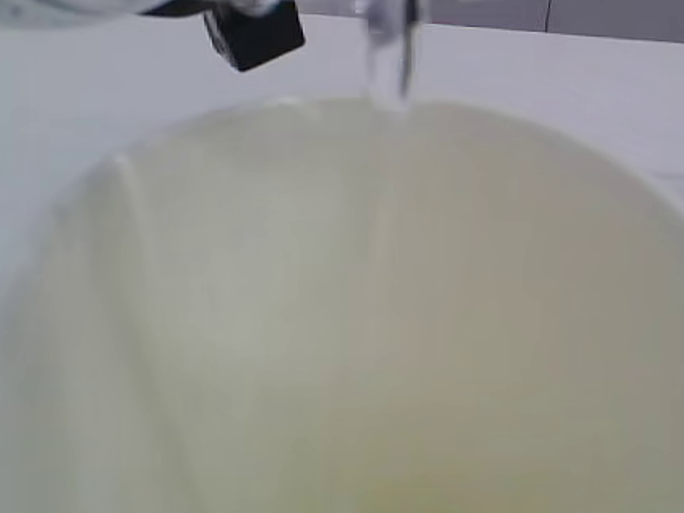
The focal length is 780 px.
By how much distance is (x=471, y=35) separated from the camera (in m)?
0.55

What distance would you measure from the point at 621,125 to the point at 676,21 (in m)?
1.24

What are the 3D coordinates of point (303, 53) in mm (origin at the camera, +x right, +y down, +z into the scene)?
(-26, -136, 518)

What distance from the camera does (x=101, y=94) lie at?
463 mm

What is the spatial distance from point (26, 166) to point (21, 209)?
4.0 centimetres

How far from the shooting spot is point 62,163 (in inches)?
15.64

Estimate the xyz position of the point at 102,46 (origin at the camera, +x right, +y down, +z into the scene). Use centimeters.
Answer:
(-16.0, -14.0, 52.2)

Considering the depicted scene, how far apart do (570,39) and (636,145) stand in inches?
6.35

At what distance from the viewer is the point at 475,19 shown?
4.956ft

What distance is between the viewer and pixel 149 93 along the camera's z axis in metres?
0.47

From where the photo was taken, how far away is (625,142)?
42.3 cm

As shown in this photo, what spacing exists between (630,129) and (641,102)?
40 mm

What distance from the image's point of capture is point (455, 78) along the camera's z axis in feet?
1.60

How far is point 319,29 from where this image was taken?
21.91 inches

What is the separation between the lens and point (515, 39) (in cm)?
54.8

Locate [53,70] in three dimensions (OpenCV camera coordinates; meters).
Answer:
(-0.180, -0.116, 0.489)
